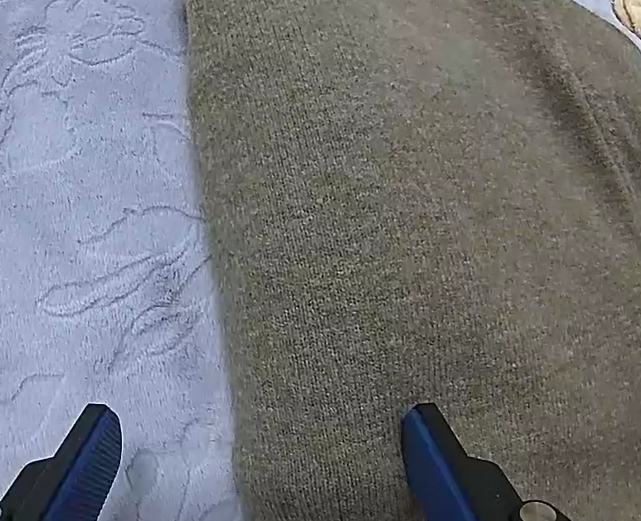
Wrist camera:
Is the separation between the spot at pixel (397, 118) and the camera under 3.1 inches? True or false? False.
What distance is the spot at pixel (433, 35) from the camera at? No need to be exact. I'd say 6 inches.
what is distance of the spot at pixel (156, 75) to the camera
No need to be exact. Its depth is about 6 inches.
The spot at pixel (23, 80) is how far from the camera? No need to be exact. It's roughly 6 inches from the lens.
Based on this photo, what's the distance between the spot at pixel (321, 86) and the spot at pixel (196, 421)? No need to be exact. Estimated: 4 inches.
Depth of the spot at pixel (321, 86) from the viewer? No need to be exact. I'd say 5 inches.
